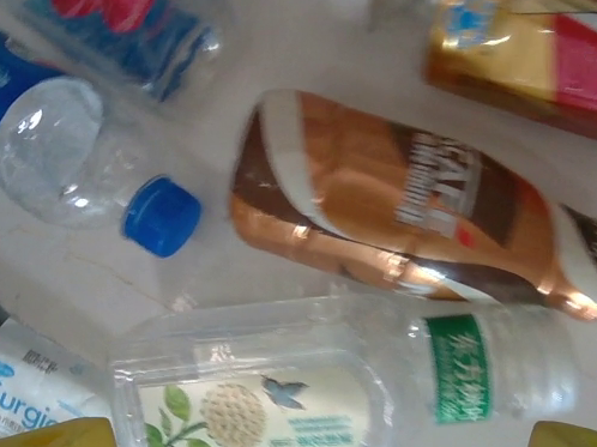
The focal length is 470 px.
To set a sponge in the same half of the image as the blue cap near (162, 217), should the robot put it in the left or right half?
left
To push the blue cap near (162, 217) out of the shot without it ever being centred, should the camera turn right or left?
right
